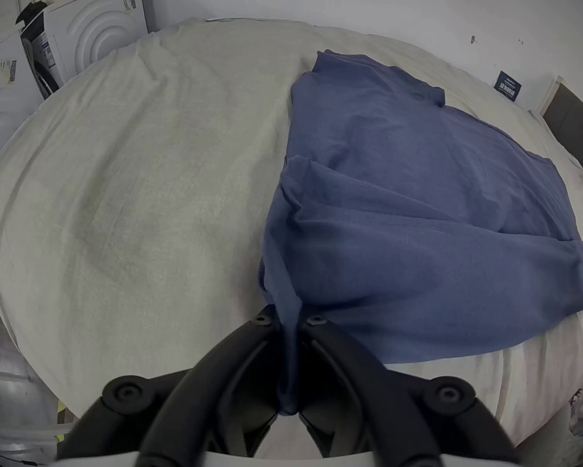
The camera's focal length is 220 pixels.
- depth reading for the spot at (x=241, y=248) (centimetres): 14.1
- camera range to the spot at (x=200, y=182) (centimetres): 16.3
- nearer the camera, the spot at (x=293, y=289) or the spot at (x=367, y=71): spot at (x=293, y=289)
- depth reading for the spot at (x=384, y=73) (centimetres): 26.5
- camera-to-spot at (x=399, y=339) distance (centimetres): 11.1
